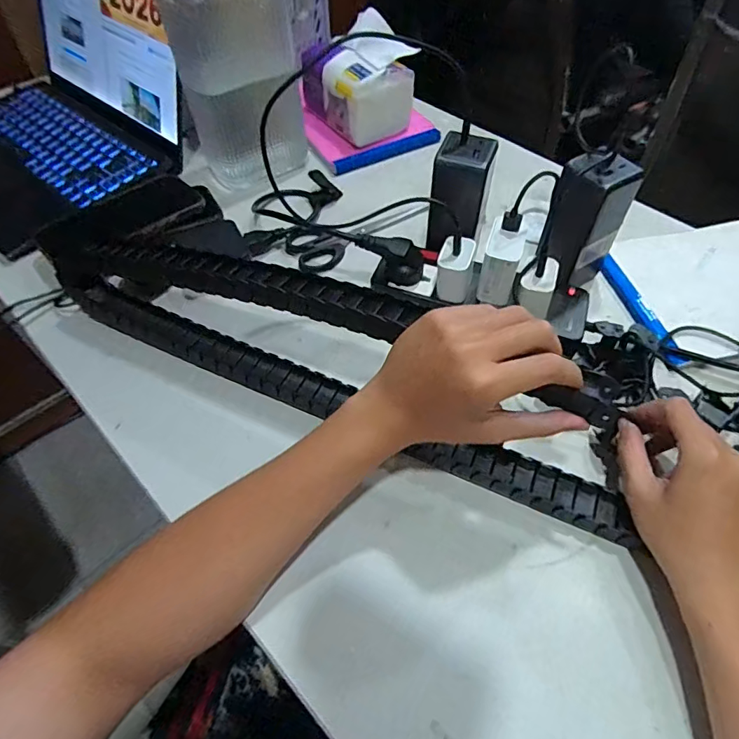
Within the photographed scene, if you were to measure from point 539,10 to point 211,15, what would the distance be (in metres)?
0.631

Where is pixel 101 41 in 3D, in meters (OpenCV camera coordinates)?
(-0.359, -0.442, 0.648)

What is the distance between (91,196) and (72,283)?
14.9 cm

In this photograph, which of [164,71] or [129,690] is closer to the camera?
[129,690]

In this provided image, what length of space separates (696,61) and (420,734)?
0.936 metres

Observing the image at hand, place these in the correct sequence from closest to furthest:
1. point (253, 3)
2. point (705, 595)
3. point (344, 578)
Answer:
point (705, 595), point (344, 578), point (253, 3)

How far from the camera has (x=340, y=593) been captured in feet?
1.157

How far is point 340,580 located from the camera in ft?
1.173

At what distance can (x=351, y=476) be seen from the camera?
32.6cm

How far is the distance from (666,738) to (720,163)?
2.769 ft

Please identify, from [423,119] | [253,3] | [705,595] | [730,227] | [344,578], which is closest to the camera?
[705,595]

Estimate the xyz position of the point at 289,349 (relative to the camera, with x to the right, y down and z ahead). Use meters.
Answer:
(-0.074, -0.022, 0.473)

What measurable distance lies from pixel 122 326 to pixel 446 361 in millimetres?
331

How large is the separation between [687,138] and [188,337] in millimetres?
863

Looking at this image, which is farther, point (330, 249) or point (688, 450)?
point (330, 249)

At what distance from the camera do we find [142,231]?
1.759 feet

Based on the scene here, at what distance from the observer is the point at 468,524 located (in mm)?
380

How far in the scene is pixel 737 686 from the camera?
0.925 ft

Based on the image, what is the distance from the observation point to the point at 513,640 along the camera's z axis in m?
0.335

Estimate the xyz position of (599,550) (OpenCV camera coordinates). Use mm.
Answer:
(164, 126, 365)

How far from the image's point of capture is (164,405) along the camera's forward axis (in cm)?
45.8

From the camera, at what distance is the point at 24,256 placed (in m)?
0.557

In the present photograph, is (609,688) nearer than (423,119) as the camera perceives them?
Yes
